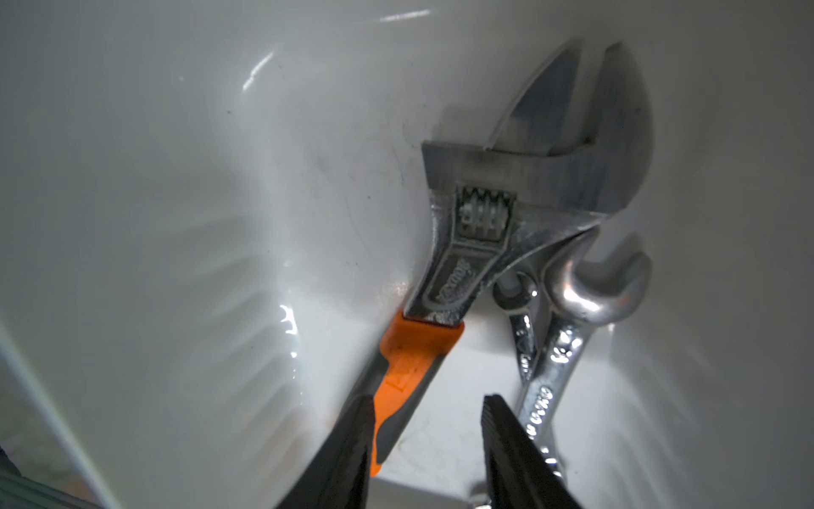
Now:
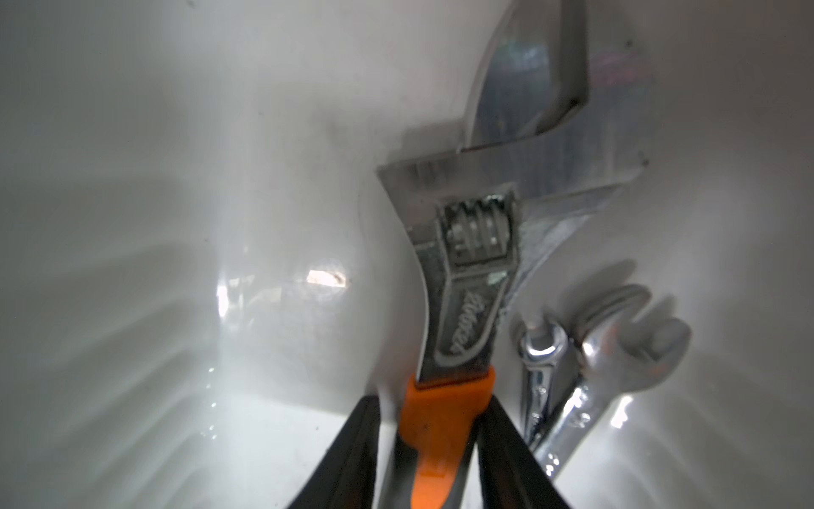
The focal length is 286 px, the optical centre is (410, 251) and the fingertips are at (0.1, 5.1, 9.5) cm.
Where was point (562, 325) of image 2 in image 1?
[530, 274]
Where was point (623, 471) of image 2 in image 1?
[618, 397]
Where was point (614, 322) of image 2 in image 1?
[574, 265]
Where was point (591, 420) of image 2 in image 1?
[576, 352]
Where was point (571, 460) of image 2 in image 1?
[565, 391]
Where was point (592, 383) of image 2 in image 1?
[566, 321]
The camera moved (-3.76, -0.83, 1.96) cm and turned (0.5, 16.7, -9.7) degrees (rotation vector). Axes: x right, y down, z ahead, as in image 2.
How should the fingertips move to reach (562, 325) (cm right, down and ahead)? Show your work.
In image 1: (530, 274)
Lens distortion: small
With the camera's turn undone = (530, 274) rotated by (-0.5, -16.7, 9.7) degrees = (436, 287)
Disparity in x = 436 - 562 = -126 px
Pixels from centre = 436 - 410 = 26 px
Depth = (focal length * move right - pixels from centre * move ahead) / disparity = (286 * (-3.76) - 26 * 1.96) / (-126) = (-1075.36 - 50.96) / (-126) = -1126.32 / (-126) = 8.9 cm
Right of the camera = (x - centre x) * depth / focal length = (562 - 410) * 8.9 / 286 = 4.7 cm
Down from the camera = (y - centre y) * depth / focal length = (325 - 251) * 8.9 / 286 = 2.3 cm
From the fingertips = (right, down, depth) - fingertips = (4.7, 2.3, 8.9) - (0.1, 5.1, 9.5) = (4.6, -2.8, -0.6) cm
Would the fingertips close on that exact spot? no
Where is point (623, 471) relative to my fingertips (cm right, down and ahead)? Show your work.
In image 1: (618, 397)
Lens distortion: small
With the camera's turn undone = (618, 397) rotated by (-0.5, -16.7, 9.7) degrees = (489, 403)
Disparity in x = 489 - 623 = -134 px
Pixels from centre = 489 - 410 = 79 px
Depth = (focal length * move right - pixels from centre * move ahead) / disparity = (286 * (-3.76) - 79 * 1.96) / (-134) = (-1075.36 - 154.84) / (-134) = -1230.2 / (-134) = 9.2 cm
Right of the camera ≈ 6.9 cm
Down from the camera ≈ 6.7 cm
From the fingertips = (right, down, depth) - fingertips = (6.9, 6.7, 9.2) - (0.1, 5.1, 9.5) = (6.8, 1.6, -0.3) cm
Would the fingertips close on that exact spot? no
